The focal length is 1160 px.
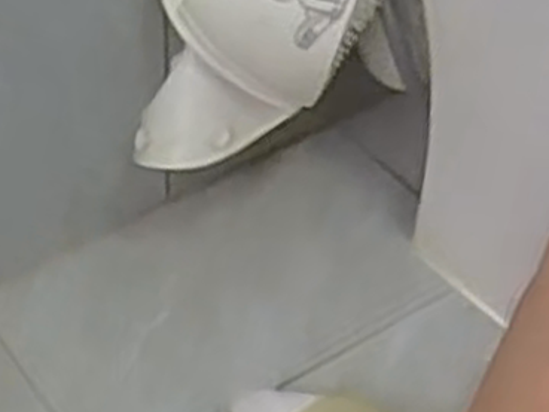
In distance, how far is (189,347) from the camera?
3.147 feet

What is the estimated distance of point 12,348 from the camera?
92.7 cm

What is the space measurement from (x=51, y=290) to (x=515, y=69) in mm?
411

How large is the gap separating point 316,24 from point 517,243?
0.223 meters

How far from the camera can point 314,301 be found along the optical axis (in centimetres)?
100.3

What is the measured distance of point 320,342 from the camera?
0.974 m

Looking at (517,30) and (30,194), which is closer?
(517,30)

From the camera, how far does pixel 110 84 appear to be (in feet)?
2.948

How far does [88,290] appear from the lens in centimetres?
97.0

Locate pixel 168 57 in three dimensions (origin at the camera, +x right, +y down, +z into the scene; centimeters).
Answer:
(-8.4, -11.8, 91.9)

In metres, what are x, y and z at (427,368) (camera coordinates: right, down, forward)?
(0.118, 0.128, 0.942)

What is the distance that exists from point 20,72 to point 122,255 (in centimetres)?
21.1

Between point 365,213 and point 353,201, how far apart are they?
16 mm

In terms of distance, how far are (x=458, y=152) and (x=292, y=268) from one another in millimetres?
188

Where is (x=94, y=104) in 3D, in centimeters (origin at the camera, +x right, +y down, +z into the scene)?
(-14.0, -7.9, 90.0)

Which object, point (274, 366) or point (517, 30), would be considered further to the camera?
point (274, 366)

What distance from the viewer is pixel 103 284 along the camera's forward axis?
0.976 m

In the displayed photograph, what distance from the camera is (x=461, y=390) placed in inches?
36.29

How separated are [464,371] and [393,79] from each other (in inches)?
10.05

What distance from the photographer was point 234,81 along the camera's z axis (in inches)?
34.50
